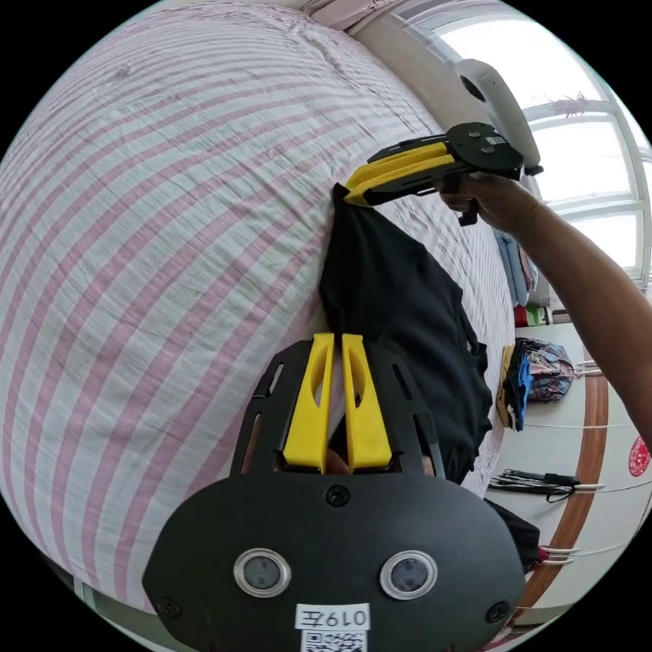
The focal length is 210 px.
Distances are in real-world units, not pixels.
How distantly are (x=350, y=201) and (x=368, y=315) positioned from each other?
146 mm

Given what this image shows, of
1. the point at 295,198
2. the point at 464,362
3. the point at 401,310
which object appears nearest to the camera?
the point at 295,198

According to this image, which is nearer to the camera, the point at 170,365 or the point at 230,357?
the point at 170,365

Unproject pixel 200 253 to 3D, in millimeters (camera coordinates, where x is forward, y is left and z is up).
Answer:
(149, 103, 60)

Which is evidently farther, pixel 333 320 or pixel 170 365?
pixel 333 320

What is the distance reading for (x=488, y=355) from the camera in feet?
1.963

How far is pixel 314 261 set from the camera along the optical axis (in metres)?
0.219

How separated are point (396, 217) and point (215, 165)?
0.293 m

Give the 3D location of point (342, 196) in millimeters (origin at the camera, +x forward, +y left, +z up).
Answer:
(241, -20, 167)

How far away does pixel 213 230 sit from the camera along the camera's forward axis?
0.515 ft

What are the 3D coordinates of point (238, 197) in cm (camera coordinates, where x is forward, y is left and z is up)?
(17.2, 8.6, 12.6)

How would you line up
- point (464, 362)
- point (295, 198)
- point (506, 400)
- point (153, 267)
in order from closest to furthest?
point (153, 267) → point (295, 198) → point (464, 362) → point (506, 400)

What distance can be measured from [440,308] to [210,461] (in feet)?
1.323

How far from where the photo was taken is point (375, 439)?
6.5 centimetres

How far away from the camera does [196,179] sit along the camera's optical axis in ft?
0.484

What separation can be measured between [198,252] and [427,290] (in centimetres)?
33.8

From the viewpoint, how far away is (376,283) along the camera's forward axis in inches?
10.10

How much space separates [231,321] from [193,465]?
0.126m

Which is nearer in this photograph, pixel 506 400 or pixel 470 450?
pixel 470 450

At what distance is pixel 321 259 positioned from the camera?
0.739 ft

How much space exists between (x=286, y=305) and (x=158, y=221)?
141 millimetres

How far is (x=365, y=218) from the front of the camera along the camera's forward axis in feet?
0.843

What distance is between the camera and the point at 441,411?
0.339 meters
